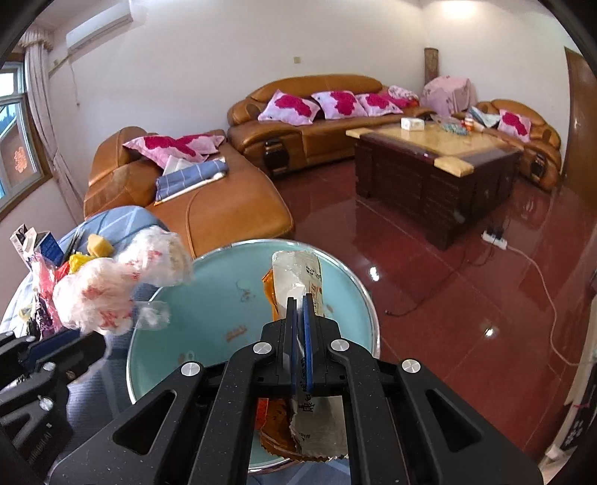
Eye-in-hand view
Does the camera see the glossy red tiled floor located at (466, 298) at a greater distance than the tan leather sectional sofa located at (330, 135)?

No

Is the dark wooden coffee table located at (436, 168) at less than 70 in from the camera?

Yes

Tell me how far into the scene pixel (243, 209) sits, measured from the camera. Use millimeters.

Roughly 818 mm from the viewpoint.

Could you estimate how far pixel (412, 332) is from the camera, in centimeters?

It's roughly 72.5 cm from the lens.

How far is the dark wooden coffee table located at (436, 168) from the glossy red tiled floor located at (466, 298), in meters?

Just about 0.574 m.

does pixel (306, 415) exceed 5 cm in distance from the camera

Yes

